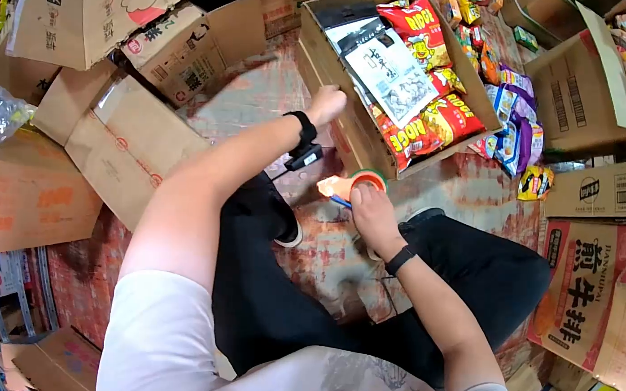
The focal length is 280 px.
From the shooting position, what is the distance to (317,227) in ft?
2.860

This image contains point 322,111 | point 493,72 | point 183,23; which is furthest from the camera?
point 493,72

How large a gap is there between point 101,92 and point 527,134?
1572 millimetres

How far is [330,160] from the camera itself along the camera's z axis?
87.9cm

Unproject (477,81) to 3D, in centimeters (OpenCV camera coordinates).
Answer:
(41.3, -27.8, 55.5)

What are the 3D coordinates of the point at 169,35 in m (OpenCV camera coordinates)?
(-0.355, -0.393, 0.527)

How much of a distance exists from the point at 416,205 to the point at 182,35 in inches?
34.71

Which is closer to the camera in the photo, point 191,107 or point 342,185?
point 342,185

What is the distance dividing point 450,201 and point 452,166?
127 mm

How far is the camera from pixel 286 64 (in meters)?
0.868

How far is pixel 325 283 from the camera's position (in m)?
0.872

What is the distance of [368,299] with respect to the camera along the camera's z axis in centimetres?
89.5

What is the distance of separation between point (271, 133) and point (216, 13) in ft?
1.407

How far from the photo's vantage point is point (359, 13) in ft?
1.817

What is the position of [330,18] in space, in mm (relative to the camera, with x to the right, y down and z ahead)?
(47, -444, 589)

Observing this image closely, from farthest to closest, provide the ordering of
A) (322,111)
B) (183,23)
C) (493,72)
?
(493,72), (183,23), (322,111)

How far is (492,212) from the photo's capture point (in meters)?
0.928

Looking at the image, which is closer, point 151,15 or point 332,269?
point 151,15

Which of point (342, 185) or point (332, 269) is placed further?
point (332, 269)

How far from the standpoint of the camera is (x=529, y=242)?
0.962 meters

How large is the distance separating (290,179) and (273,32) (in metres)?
0.496

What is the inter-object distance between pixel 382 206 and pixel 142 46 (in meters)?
0.687

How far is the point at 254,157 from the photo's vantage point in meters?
0.378
